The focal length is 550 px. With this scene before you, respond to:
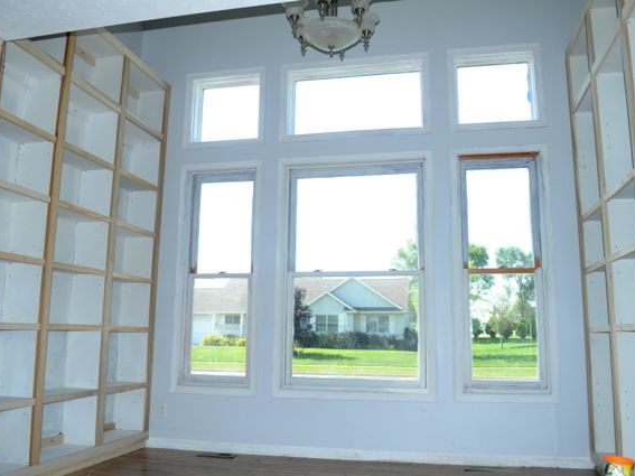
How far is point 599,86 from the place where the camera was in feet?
11.6

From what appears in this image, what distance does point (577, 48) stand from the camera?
4.13 metres

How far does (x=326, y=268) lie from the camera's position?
15.2 feet

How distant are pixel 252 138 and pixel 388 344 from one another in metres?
2.11

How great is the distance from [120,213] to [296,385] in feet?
6.90

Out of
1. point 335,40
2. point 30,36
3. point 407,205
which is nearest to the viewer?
point 30,36

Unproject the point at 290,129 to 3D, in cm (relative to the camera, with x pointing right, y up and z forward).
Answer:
(-23, 95, 483)

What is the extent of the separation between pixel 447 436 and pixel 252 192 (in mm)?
2536

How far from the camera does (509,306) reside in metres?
4.27

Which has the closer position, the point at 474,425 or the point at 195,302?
the point at 474,425

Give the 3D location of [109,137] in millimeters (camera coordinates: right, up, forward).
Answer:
(-1632, 790, 4380)

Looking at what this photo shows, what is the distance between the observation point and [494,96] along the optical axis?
4539 mm

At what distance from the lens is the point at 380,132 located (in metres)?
4.60

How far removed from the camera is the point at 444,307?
168 inches

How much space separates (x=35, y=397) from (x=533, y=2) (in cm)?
468

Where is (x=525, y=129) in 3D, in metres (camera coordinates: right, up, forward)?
(1.65, 0.86, 4.36)

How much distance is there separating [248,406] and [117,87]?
2.75 metres

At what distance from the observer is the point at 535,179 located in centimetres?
437

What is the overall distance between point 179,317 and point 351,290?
1486 millimetres

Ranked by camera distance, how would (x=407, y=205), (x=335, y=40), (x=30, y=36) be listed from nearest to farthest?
1. (x=30, y=36)
2. (x=335, y=40)
3. (x=407, y=205)

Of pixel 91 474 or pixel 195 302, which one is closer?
pixel 91 474

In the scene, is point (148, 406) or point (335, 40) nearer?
point (335, 40)

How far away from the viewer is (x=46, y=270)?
360 centimetres
